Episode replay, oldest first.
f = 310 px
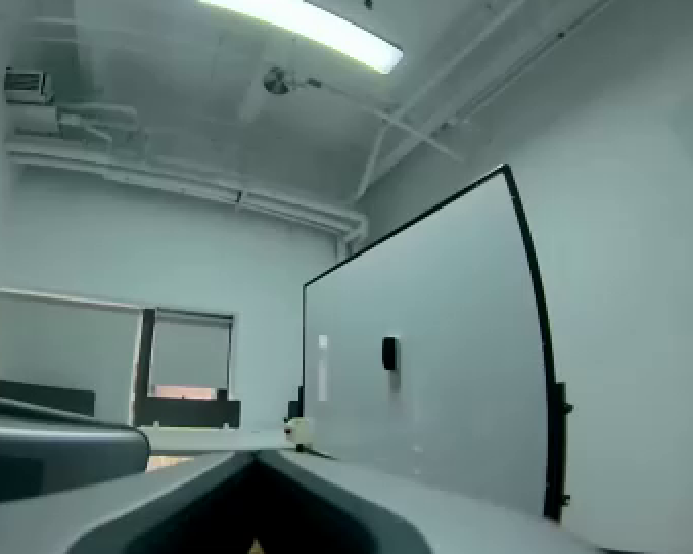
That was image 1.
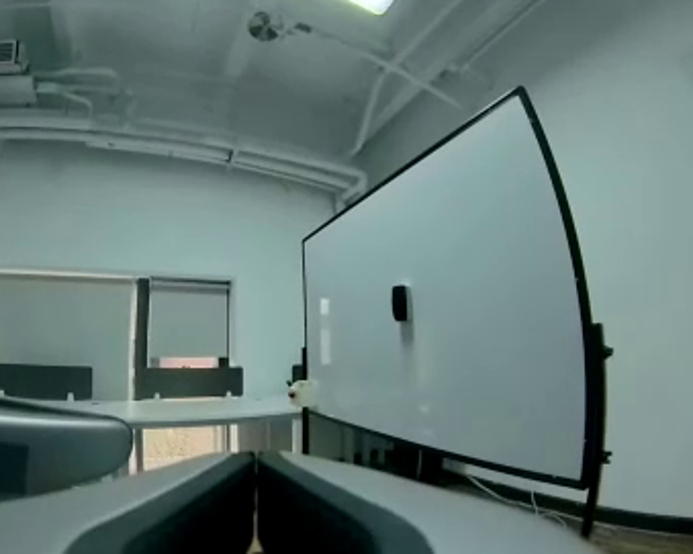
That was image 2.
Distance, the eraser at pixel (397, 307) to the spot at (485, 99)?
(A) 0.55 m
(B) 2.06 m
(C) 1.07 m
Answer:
B
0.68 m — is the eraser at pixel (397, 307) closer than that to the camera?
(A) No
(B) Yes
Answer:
A
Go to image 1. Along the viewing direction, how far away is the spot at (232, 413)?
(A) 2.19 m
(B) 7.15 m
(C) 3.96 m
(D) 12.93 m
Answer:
A
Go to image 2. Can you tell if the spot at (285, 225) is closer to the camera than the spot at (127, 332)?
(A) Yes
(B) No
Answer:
B
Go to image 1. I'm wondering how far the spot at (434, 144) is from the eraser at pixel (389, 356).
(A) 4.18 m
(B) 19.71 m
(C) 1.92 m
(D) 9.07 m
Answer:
C
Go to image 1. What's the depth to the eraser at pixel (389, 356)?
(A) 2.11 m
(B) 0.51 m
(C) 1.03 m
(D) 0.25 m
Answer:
C
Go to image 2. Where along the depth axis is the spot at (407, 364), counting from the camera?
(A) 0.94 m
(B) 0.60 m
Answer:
A
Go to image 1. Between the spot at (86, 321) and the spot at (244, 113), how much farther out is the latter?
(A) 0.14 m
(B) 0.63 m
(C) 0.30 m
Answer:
B
